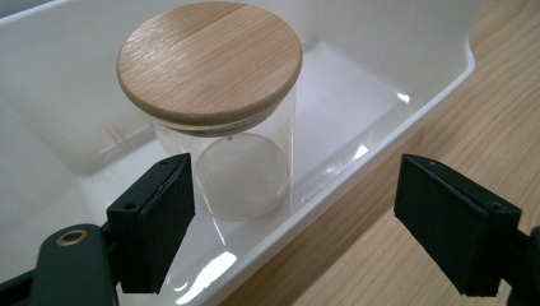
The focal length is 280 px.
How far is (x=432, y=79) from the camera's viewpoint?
18.7 centimetres

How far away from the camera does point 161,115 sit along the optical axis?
8.6 cm

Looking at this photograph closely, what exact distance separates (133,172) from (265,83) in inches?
5.19

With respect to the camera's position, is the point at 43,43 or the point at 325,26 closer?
the point at 43,43

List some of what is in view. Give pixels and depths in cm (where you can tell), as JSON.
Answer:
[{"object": "white bin", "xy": [389, 70], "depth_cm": 21.1}, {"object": "clear glass jar", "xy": [246, 163]}, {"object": "round wooden lid", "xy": [210, 60], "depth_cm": 9.7}]

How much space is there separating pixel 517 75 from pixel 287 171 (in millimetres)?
206

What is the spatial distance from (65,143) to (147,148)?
4.6 centimetres

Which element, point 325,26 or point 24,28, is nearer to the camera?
point 24,28

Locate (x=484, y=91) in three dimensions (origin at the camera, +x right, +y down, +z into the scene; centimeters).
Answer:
(16.6, -4.8, 21.2)

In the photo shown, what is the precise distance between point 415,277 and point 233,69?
135 millimetres

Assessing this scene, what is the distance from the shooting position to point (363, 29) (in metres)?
0.213

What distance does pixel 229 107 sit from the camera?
85mm

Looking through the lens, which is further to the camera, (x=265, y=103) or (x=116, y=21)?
(x=116, y=21)

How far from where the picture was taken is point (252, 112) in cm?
8.7

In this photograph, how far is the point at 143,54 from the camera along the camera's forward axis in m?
0.101

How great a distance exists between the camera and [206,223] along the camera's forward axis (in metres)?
0.161

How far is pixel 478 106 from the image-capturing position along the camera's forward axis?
0.665 ft

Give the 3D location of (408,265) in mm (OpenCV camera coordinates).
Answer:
(72, 59, 144)
